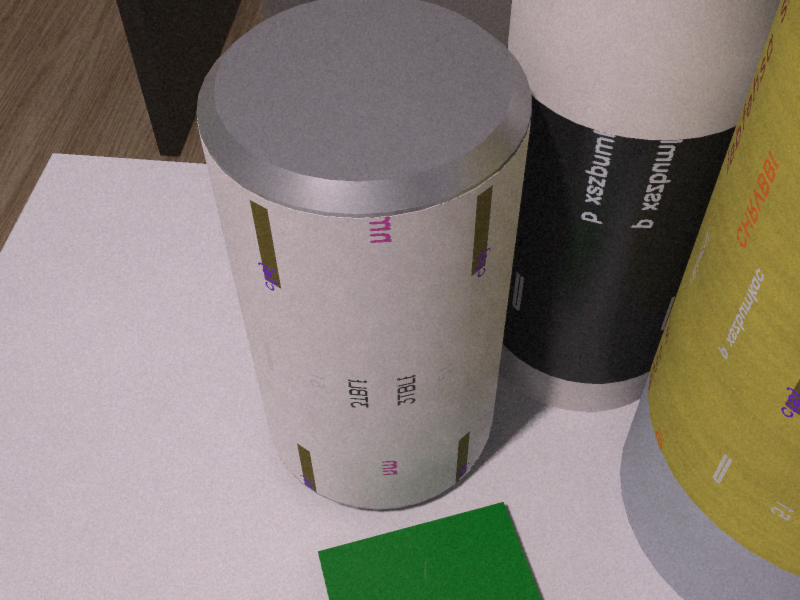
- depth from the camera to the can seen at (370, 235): 16.3 centimetres.
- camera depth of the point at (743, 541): 20.0 centimetres.
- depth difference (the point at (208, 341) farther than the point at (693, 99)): 10.8 centimetres.
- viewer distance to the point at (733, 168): 16.6 centimetres.
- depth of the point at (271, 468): 26.0 centimetres.
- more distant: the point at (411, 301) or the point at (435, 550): The point at (435, 550).
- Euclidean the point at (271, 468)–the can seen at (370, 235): 11.8 centimetres.
